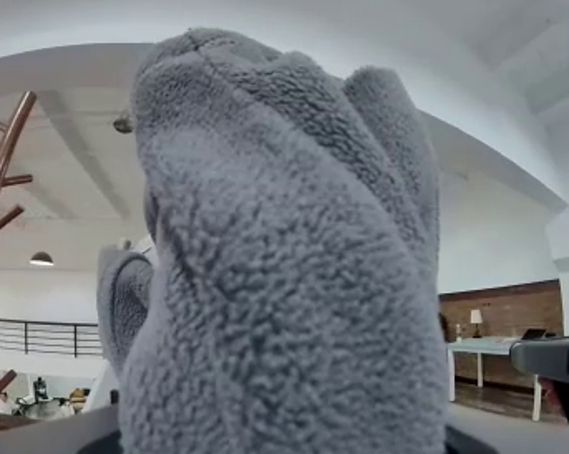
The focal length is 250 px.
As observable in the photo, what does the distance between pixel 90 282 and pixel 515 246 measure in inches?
309.29

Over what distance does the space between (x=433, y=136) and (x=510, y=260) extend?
8.908 ft

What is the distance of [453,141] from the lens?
123.9cm

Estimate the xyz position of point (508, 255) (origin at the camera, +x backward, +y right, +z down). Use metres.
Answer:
(-2.635, 2.960, 0.265)

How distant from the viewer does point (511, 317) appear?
7.898 ft

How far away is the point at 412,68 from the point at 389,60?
0.185 m

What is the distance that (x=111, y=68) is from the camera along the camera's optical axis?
0.777m

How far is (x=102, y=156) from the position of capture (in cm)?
350.2

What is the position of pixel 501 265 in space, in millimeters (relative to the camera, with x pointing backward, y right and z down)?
(-2698, 2921, 410)

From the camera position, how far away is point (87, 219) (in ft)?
16.354

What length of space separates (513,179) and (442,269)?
8.021 feet

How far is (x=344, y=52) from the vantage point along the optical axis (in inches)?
40.11

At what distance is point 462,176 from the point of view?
3.422 m

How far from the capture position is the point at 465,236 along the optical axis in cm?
331.0

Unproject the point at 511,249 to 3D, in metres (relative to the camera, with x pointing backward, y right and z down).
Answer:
(-2.597, 2.970, 0.172)

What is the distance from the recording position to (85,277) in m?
4.786
